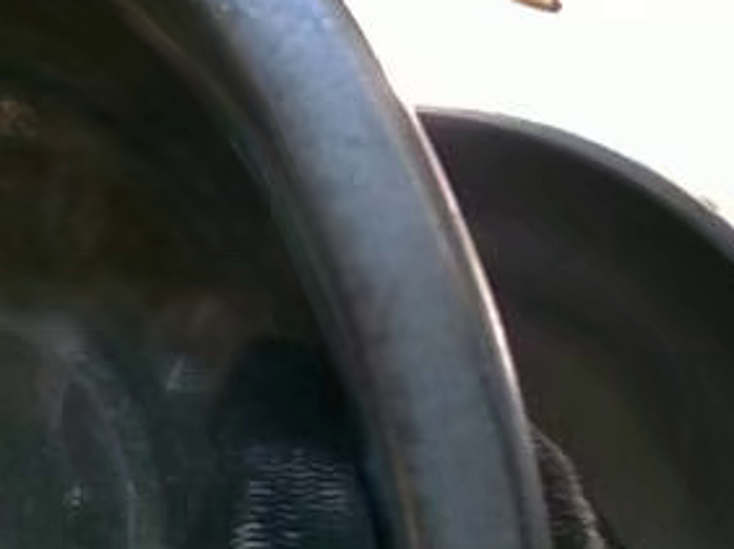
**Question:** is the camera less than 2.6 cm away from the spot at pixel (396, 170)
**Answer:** no

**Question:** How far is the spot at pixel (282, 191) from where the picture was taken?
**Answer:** 6.4 cm

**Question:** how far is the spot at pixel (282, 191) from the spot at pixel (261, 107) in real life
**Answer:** 0.5 cm

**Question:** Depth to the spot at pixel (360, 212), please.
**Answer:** 6.1 cm

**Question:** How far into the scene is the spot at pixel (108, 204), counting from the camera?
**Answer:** 11.6 cm

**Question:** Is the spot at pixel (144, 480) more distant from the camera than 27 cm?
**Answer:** no

